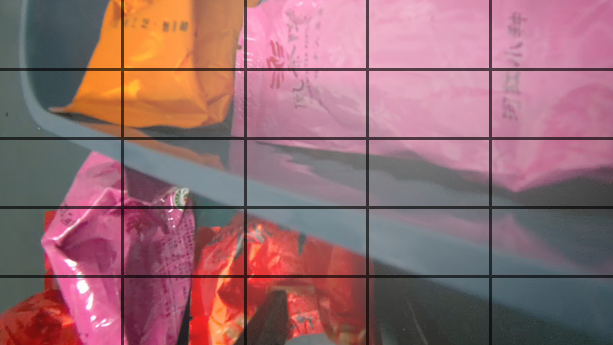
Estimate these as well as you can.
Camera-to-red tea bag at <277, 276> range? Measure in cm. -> 9.0 cm
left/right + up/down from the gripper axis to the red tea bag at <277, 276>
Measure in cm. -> 1.8 cm to the left, 1.5 cm up
